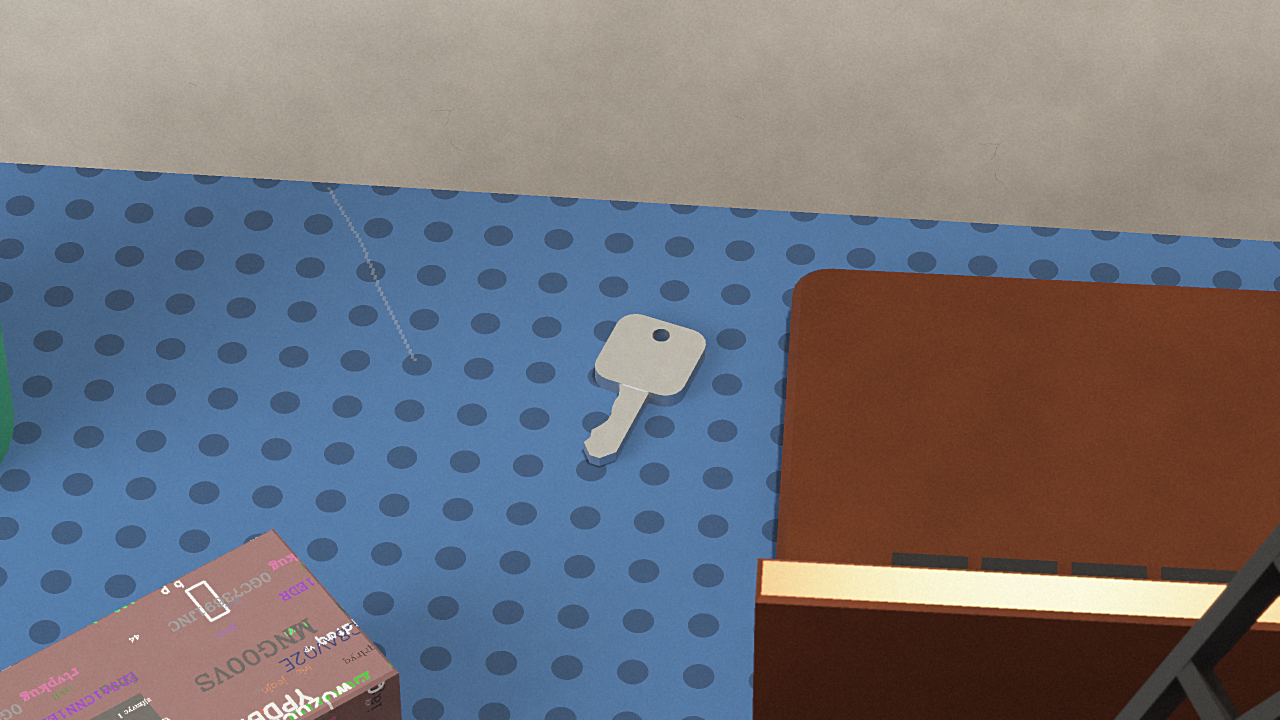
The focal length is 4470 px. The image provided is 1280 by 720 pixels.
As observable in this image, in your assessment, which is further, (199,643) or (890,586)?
(199,643)

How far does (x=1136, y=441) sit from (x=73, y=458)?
23.4 cm

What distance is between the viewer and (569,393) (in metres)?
1.001

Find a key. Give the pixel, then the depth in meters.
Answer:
(641,376), 1.000 meters

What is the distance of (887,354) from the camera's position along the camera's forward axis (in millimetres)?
992

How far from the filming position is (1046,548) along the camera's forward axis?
0.954 meters

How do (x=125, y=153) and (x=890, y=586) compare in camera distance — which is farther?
(x=125, y=153)

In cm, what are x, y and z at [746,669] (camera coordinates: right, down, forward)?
(2.3, 6.6, 94.8)

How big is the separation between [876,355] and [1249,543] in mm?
95

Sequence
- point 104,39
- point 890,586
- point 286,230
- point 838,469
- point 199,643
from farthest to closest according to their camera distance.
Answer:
point 104,39 → point 286,230 → point 838,469 → point 199,643 → point 890,586

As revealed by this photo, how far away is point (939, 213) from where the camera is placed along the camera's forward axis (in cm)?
123.9

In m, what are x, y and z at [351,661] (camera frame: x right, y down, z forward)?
(-0.058, 0.061, 0.900)

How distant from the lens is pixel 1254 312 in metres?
1.001

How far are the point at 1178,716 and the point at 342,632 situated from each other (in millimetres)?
230

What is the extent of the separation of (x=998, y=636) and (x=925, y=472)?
26.0cm

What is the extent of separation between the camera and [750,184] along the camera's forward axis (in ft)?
4.058

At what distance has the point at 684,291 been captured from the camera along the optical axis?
3.355 feet

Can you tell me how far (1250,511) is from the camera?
962 millimetres
